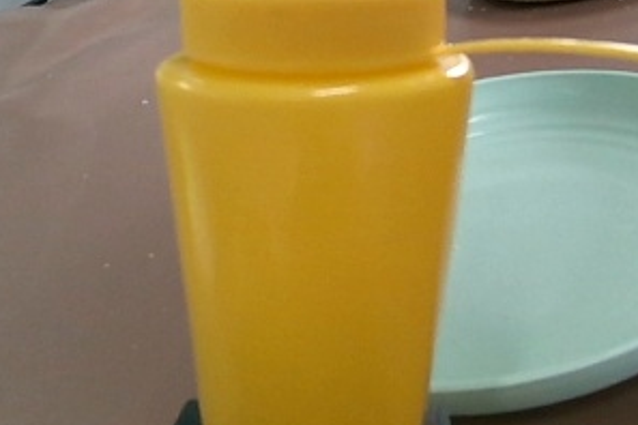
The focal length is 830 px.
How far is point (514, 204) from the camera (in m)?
0.322
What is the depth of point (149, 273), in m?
0.357
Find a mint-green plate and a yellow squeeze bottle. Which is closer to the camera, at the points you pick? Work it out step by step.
Mint-green plate: pixel (630, 196), depth ≈ 30.5 cm
Yellow squeeze bottle: pixel (314, 95), depth ≈ 9.1 cm
Depths: 9.1 < 30.5
Answer: yellow squeeze bottle
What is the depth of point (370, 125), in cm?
9.3
